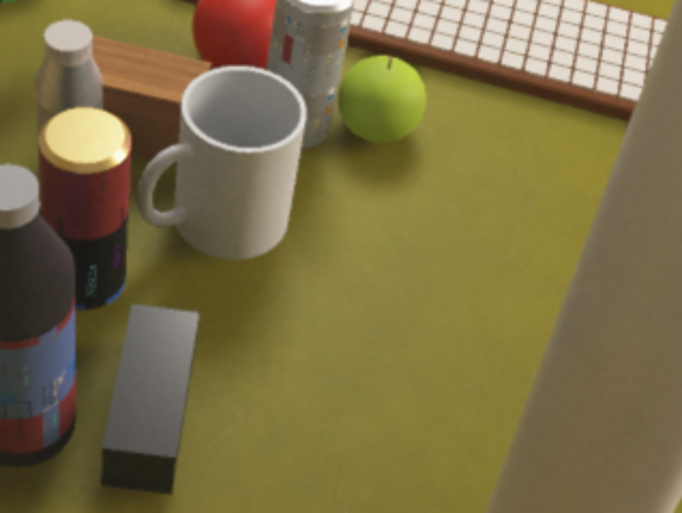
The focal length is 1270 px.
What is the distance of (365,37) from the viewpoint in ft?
3.309

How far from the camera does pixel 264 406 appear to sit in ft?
2.570

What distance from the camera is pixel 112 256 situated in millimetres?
777

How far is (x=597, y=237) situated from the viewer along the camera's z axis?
0.366 m

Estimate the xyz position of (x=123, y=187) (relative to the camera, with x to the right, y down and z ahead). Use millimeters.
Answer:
(-128, -40, 741)

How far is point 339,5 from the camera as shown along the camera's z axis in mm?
839

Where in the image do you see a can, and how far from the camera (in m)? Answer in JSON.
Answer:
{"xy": [89, 198], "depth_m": 0.727}

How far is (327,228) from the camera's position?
0.887 meters

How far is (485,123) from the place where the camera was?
0.982 meters

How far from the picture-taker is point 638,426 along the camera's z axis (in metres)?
0.381
